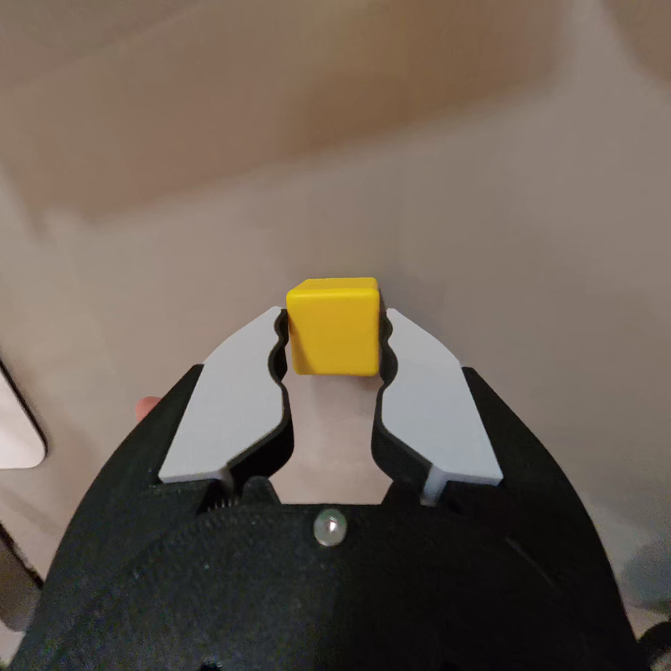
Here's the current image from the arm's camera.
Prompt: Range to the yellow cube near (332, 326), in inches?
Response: The depth is 4.9in.

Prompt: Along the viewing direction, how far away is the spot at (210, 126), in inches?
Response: Maybe 5.6in.

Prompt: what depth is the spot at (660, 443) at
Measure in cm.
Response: The depth is 16.9cm.

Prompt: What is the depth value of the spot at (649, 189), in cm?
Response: Somewhere near 13.0cm.

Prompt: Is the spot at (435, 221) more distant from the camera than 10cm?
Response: yes

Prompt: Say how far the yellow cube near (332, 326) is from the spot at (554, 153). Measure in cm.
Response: It comes to 13.0cm.

